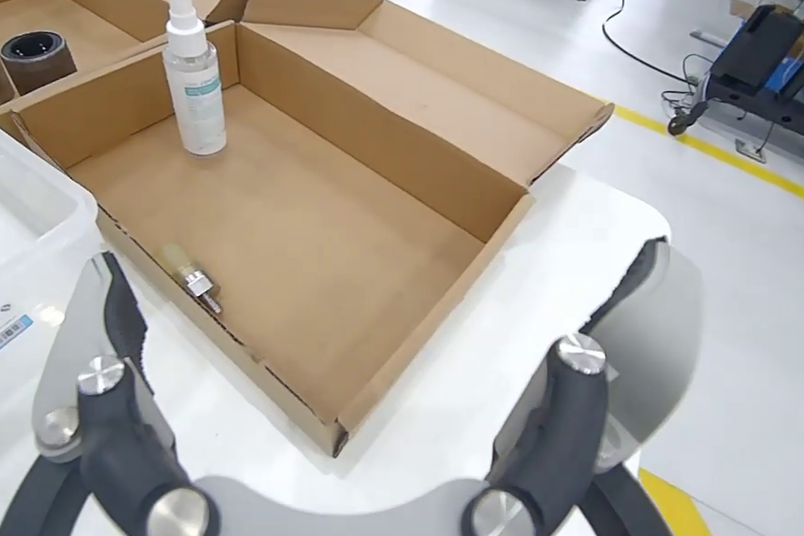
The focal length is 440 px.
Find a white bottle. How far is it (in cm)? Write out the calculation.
Location: (191, 61)
Edge pixels: (166, 75), (217, 68)
Apparent size = sqrt((217 - 166)^2 + (75 - 68)^2) = 51 px
True size: about 3.9 cm
Depth = focal length * true size / apparent size = 440 * 3.9 / 51 = 33.6 cm
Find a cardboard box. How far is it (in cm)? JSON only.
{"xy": [385, 151], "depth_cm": 38.6}
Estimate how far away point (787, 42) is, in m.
1.465
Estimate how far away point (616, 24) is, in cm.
230.7
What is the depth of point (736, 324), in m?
1.104
